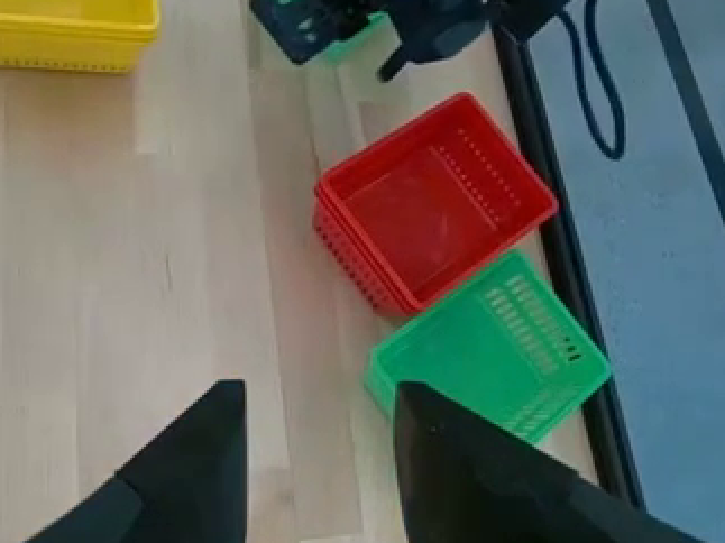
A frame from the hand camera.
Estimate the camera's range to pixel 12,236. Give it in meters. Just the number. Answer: 0.473
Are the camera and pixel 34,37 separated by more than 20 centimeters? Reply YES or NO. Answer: YES
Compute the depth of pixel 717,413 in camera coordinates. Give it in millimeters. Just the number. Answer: 1908
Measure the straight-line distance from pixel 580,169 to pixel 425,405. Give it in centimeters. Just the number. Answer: 200.3
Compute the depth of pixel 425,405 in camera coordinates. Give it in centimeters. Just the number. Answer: 9.2
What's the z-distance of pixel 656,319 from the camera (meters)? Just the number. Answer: 1.931
